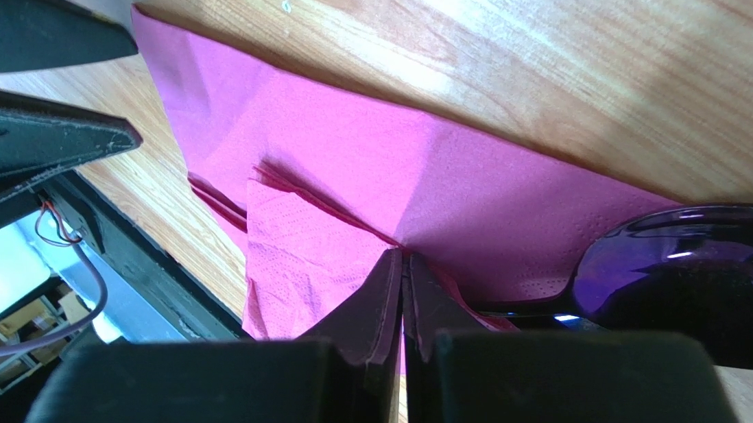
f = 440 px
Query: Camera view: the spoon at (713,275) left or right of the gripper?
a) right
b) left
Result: a) right
